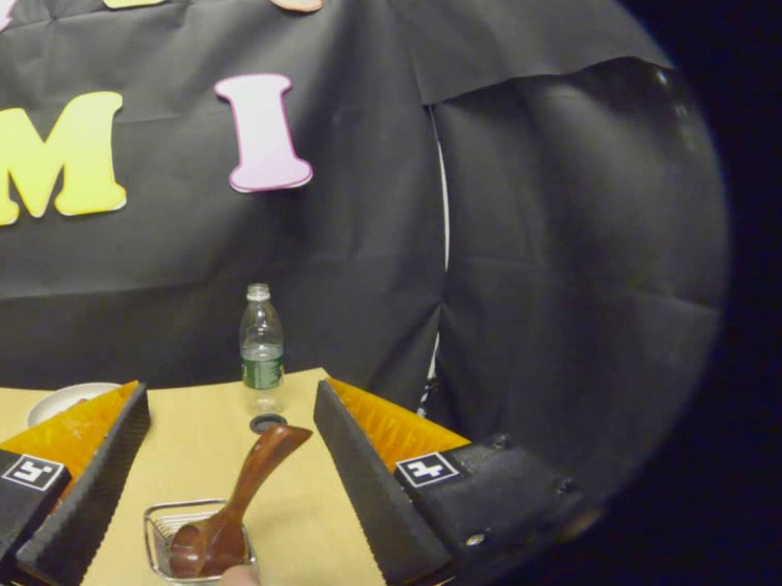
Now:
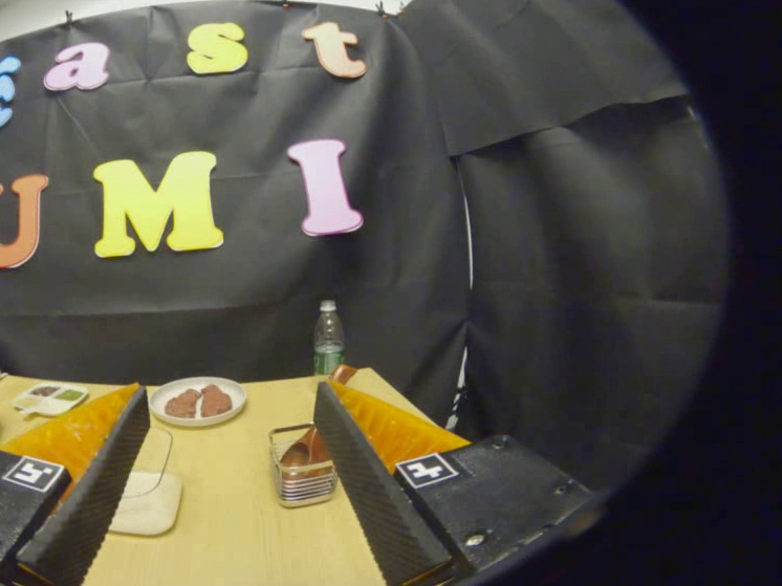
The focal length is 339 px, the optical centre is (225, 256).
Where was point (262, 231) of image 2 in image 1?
[177, 187]
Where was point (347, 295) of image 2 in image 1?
[291, 270]
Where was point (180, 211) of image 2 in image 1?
[73, 164]
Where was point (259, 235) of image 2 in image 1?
[173, 192]
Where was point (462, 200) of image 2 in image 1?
[438, 158]
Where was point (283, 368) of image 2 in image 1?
[205, 370]
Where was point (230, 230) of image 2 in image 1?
[135, 186]
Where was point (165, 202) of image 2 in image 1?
[55, 155]
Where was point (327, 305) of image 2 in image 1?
[258, 292]
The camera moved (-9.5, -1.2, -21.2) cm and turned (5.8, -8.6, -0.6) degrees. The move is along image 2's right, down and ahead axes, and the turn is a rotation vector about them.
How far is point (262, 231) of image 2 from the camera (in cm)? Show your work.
Match in image 1: (177, 187)
Lens distortion: too large to triangulate
Estimated depth ≈ 89.0 cm
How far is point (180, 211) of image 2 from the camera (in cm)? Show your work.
Match in image 1: (73, 164)
Lens distortion: too large to triangulate
Estimated depth ≈ 89.5 cm
